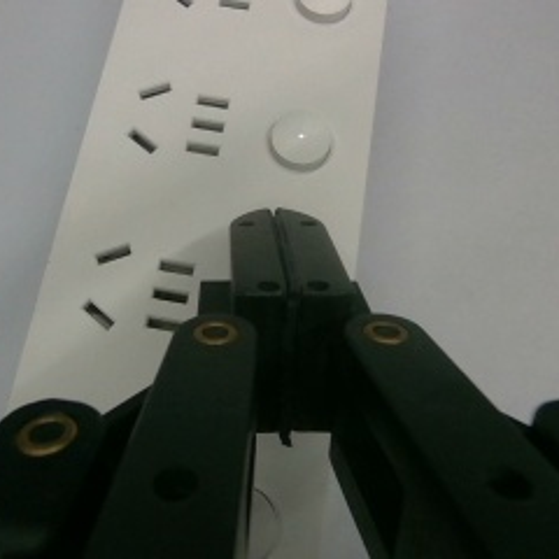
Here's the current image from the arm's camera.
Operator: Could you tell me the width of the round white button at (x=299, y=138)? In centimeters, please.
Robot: 1.5 cm
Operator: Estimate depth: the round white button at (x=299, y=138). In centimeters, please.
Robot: 12.4 cm
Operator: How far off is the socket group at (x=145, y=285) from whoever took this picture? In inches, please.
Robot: 4.5 in
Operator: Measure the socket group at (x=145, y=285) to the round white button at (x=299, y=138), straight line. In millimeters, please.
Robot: 52 mm
